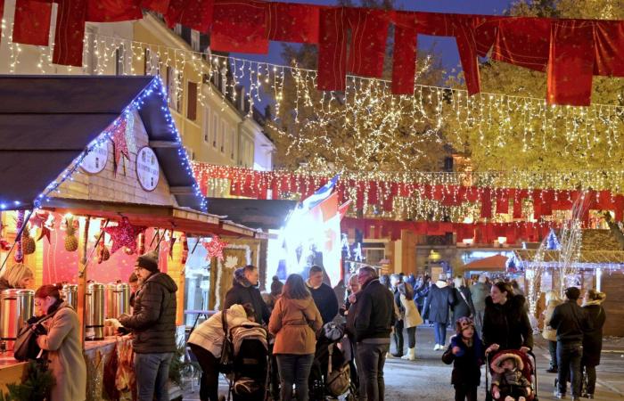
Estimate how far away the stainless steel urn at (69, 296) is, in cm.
1051.6
